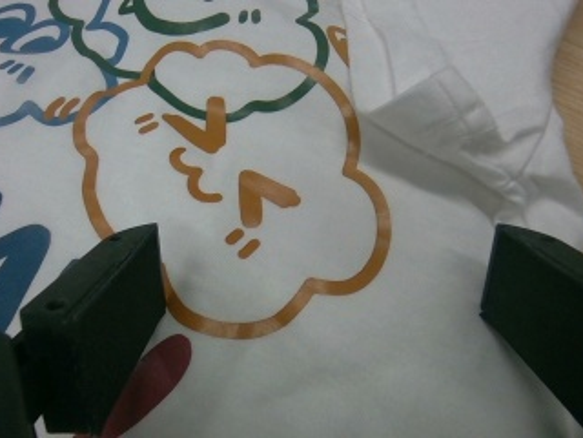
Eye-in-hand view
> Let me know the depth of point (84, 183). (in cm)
11.2 cm
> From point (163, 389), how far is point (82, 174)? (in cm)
6.6 cm
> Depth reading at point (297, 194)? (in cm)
10.5 cm
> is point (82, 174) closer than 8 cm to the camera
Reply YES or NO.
NO
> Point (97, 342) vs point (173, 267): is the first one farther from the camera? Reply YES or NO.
NO
